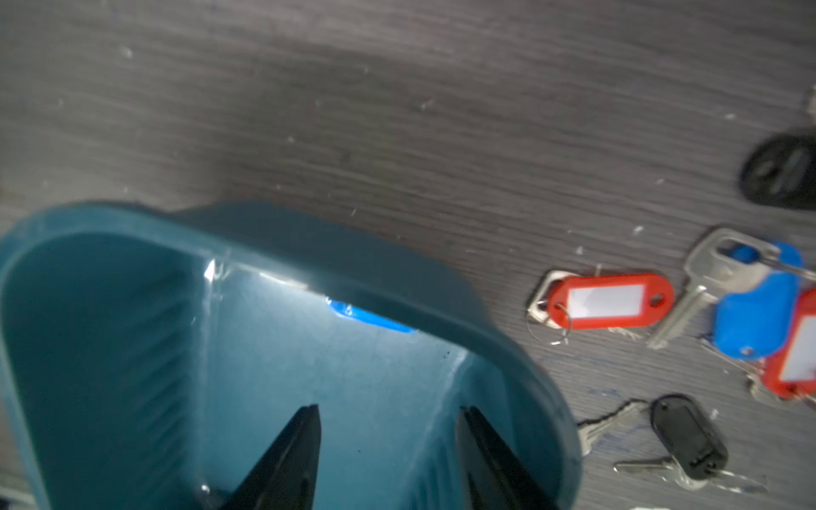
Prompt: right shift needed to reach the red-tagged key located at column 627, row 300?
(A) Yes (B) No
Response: A

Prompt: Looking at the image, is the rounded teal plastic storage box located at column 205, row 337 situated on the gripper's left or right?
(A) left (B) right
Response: A

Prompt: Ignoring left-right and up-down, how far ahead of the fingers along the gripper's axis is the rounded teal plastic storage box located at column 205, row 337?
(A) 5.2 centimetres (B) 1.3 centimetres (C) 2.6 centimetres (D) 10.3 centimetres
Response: A

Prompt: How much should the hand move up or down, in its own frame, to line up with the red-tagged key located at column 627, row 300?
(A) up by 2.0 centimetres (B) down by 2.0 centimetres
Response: A

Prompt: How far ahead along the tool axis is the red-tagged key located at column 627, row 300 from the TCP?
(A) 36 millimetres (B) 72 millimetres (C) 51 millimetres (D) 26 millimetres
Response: A

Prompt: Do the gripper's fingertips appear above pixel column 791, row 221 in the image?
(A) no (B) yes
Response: A

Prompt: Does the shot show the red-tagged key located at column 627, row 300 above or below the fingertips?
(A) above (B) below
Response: A

